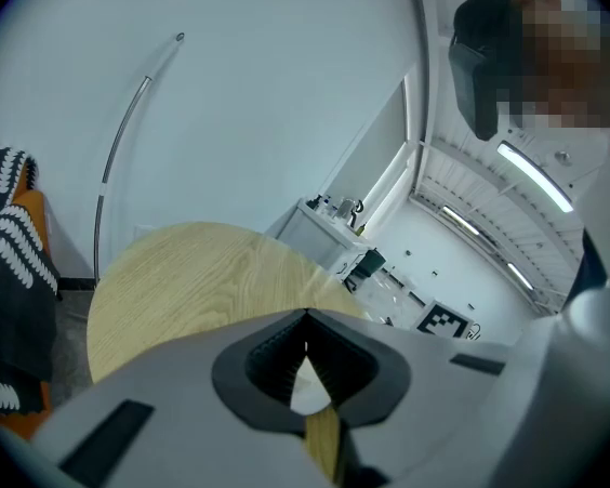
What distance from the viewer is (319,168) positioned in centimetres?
102.2

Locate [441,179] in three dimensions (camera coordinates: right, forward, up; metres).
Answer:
(3.382, 3.131, 1.556)

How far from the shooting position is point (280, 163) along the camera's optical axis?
0.793m

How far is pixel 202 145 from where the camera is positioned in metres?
0.489

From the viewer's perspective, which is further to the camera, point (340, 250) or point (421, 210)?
point (421, 210)

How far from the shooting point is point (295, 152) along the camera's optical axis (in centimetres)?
80.3

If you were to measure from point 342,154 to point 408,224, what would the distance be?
4.497 meters

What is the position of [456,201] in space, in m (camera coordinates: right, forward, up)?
(3.953, 3.232, 1.036)

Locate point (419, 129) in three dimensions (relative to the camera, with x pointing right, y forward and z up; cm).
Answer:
(176.0, 185.3, 174.1)

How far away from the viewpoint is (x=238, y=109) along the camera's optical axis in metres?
0.480

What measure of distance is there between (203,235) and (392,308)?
3.694 metres

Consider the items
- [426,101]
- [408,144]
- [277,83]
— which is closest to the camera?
[277,83]

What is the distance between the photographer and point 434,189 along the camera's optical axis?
3.508 meters

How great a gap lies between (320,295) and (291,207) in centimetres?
79.6

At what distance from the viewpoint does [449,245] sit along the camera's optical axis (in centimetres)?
401.2

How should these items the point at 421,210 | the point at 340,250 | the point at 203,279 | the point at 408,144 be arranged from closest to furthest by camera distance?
the point at 203,279, the point at 340,250, the point at 408,144, the point at 421,210

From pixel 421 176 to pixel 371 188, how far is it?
227.1cm

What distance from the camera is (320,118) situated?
0.744 m

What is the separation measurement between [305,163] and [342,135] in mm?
351

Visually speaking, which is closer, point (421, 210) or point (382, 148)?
point (382, 148)

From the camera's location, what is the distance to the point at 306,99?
613 mm

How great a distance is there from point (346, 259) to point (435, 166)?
367.7cm

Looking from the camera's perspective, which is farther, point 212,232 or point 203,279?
point 212,232
